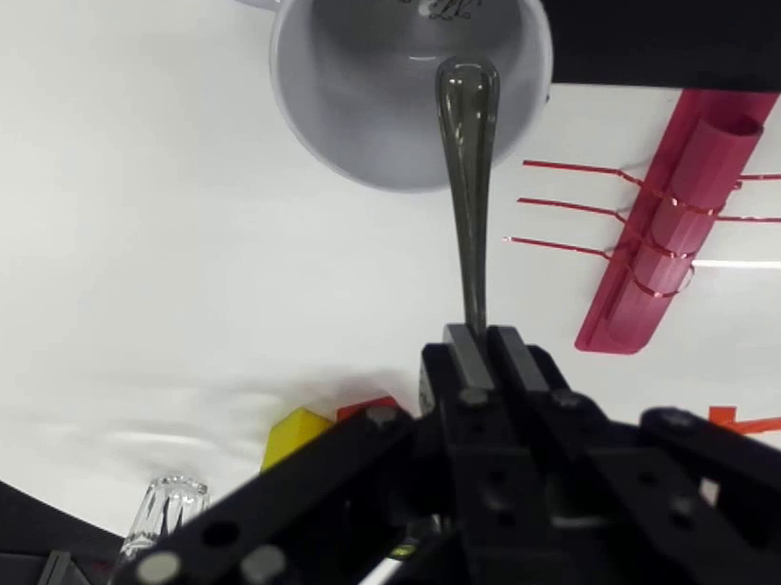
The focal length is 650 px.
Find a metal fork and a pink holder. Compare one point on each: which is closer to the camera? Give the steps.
Metal fork: pixel (468, 166), depth: about 18.1 cm
Pink holder: pixel (683, 223), depth: about 32.6 cm
Compare the depths: 18.1 < 32.6
Closer: metal fork
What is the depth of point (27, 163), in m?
0.369
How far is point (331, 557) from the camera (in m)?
0.103
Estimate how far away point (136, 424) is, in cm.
55.6
